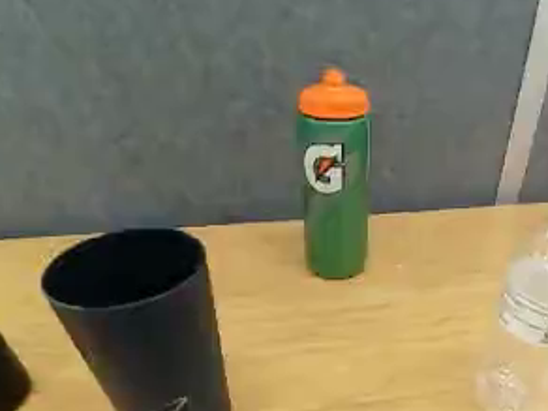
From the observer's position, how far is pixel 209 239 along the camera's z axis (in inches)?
25.54

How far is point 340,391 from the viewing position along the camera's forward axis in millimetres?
378

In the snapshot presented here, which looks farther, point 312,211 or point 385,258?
point 385,258

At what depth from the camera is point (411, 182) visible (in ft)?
2.281

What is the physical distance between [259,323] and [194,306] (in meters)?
0.219

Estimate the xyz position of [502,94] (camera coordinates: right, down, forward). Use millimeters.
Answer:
(325, -160, 643)

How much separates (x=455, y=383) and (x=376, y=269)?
203mm

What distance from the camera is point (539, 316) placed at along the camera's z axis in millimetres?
273

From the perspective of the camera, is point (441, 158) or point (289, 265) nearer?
point (289, 265)

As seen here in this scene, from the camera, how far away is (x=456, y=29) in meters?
0.610

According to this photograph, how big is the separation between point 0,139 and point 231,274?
1.087 ft

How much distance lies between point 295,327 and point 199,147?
1.007 ft

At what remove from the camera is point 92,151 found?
66.7 cm

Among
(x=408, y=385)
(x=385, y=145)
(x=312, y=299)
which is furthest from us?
(x=385, y=145)

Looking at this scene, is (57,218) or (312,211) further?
(57,218)

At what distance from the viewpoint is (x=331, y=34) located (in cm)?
61.4

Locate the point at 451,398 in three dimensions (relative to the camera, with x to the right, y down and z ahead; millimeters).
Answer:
(155, 169, 354)

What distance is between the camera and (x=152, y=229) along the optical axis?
1.053ft

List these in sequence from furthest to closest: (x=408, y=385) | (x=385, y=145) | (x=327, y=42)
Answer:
(x=385, y=145) > (x=327, y=42) > (x=408, y=385)

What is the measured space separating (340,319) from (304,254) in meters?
0.143

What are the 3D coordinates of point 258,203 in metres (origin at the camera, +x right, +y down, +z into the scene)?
(-0.022, 0.000, 0.703)

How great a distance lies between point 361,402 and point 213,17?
1.548 ft

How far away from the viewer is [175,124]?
65.6cm
